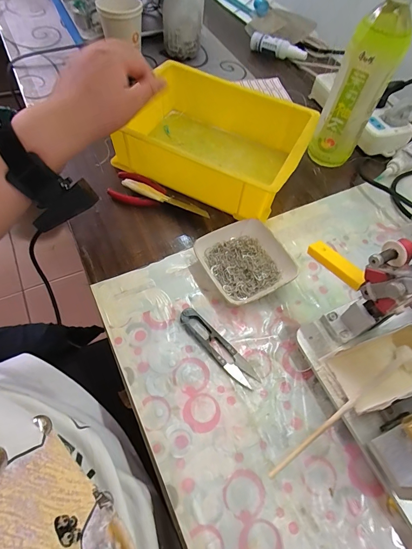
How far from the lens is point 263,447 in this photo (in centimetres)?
29.2

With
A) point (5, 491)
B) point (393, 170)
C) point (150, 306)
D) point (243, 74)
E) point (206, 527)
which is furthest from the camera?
point (243, 74)

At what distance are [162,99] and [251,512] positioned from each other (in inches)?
21.32

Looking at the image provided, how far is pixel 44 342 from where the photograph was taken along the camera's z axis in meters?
0.410

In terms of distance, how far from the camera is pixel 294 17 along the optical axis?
0.691 meters

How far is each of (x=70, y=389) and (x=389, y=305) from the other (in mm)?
335

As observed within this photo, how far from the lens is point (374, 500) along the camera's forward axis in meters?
0.277

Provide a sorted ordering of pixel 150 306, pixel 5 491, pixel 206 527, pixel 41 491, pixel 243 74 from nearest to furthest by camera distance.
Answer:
pixel 5 491
pixel 41 491
pixel 206 527
pixel 150 306
pixel 243 74

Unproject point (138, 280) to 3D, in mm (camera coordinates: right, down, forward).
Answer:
(-77, 6, 373)

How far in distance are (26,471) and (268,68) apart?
758 millimetres

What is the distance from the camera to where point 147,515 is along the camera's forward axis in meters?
0.278

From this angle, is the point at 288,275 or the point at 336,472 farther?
the point at 288,275

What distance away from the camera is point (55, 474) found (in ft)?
0.625

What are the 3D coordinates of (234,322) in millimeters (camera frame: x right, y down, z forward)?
(31, 52, 352)

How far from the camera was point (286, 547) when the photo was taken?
25.7 cm

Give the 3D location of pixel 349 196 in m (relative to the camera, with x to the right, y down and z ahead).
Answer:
(0.204, -0.111, 0.468)

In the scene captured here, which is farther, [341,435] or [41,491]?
[341,435]

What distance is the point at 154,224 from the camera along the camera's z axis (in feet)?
1.368

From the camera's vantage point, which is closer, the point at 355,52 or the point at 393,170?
the point at 355,52

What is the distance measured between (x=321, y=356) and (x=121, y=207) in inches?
11.90

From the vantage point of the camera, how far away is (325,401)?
0.317m

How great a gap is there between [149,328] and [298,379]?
0.522 ft

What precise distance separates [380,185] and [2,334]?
0.542m
